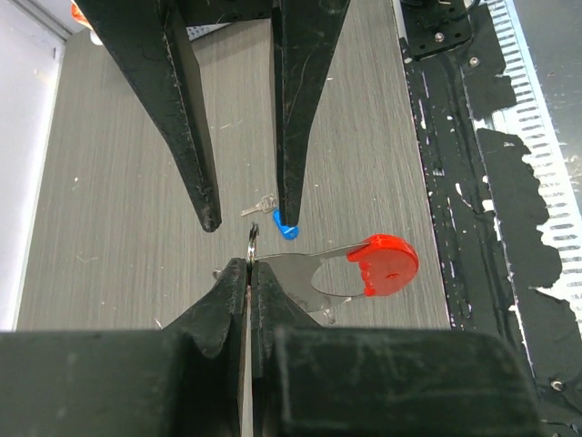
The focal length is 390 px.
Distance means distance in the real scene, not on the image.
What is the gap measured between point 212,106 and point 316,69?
0.553m

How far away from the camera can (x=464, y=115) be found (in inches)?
18.40

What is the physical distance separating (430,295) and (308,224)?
0.162 meters

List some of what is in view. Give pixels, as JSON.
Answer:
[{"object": "blue-headed key", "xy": [285, 228]}]

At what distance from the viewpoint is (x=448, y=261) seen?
42.6cm

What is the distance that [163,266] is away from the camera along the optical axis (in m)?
0.567

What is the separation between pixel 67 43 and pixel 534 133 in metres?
0.941

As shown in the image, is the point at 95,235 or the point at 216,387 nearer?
the point at 216,387

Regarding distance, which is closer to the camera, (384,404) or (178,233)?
(384,404)

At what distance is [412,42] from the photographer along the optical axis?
51.6 centimetres

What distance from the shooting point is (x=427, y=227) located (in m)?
0.446

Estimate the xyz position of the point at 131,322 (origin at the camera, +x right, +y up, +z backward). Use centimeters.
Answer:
(-23.6, -15.4, -55.8)

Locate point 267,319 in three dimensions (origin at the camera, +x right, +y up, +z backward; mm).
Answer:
(-5, -23, -89)

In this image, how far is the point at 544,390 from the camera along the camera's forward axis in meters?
0.364

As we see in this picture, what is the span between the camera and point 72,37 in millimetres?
864

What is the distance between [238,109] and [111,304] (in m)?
0.360

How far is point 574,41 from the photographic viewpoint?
44.7cm

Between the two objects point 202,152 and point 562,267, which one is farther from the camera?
point 562,267
